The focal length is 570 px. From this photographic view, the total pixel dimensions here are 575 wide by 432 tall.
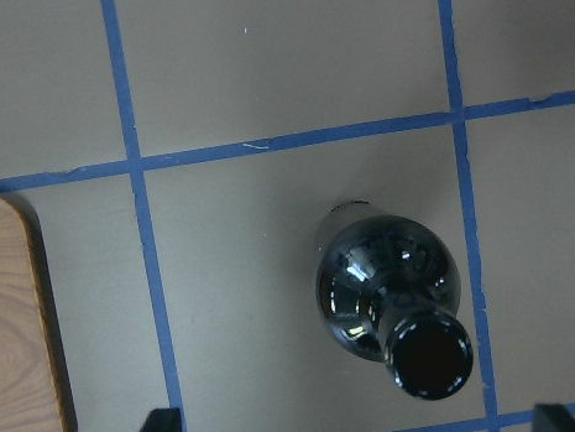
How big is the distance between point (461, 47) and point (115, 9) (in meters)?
0.26

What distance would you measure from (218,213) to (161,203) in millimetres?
43

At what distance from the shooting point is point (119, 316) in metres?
0.44

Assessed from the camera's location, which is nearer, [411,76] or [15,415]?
[411,76]

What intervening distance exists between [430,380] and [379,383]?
0.884 ft

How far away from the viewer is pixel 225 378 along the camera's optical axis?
44.7 centimetres

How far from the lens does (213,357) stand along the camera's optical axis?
0.45 meters

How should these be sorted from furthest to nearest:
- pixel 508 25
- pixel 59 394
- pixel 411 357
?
pixel 59 394
pixel 508 25
pixel 411 357

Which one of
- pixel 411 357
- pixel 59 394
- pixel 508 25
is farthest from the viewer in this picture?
pixel 59 394

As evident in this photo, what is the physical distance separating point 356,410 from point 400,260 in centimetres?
22.4

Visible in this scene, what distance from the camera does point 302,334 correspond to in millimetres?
442

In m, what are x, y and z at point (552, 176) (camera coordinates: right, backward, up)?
(0.200, -0.427, 0.030)

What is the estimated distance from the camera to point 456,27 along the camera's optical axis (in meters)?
0.42

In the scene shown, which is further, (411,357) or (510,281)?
(510,281)

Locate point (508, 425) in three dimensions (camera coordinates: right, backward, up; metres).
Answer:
(0.174, -0.446, -0.165)

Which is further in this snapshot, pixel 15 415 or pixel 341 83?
pixel 15 415

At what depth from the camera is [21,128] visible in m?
0.43

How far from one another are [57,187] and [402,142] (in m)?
0.26

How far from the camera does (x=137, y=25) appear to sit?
16.61 inches

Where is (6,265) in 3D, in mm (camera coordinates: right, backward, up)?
(-210, -438, -37)

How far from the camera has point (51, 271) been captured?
44.0 cm

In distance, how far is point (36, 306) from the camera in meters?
0.44

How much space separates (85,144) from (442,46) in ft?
0.90
